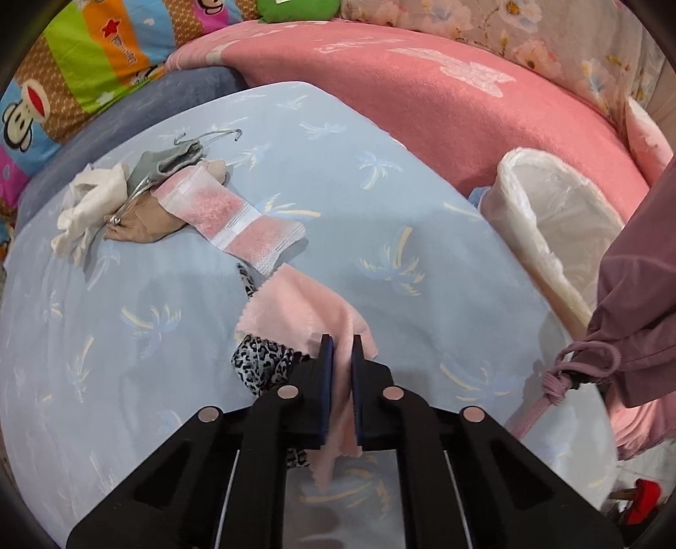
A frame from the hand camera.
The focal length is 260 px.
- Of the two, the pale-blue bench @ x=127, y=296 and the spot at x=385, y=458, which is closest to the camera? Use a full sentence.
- Looking at the pale-blue bench @ x=127, y=296 and the spot at x=385, y=458, what sits nearer the lens is the spot at x=385, y=458.
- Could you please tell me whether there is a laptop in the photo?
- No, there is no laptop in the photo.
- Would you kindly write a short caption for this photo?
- A black gripper holds a pink cloth over a pale blue surface with other small fabric items nearby.
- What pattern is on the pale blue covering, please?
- Scattered palm-tree-like designs
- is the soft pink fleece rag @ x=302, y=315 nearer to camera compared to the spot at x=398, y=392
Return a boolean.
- false
